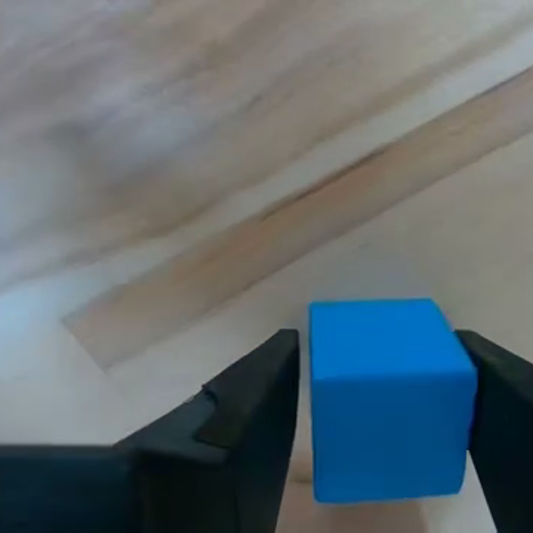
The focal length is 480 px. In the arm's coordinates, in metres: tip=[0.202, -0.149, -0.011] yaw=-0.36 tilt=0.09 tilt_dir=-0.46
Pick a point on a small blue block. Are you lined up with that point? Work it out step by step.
Small blue block: pixel (393, 372)
Spot straight below the gripper: (384, 354)
Gap right in the picture ≈ -0.002 m
Gap up in the picture ≈ 0.008 m (measured parallel to the ground, though from here the point appears below the landing spot)
Picture right, in the arm's axes = (cos(yaw), sin(yaw)) = (cos(-0.36), sin(-0.36)) = (0.936, -0.352)
Picture up, in the arm's axes = (-sin(yaw), cos(yaw)) = (0.352, 0.936)
Move = gap right · picture right + gap up · picture up = -0.002 · (0.936, -0.352) + 0.008 · (0.352, 0.936) = (0.001, 0.008) m
Goal = tip + move = (0.202, -0.149) + (0.001, 0.008) = (0.203, -0.141) m
Length of the move = √(0.001² + 0.008²) = 0.008 m
Lined up (within 0.02 m)? 0.008 < 0.02, so yes
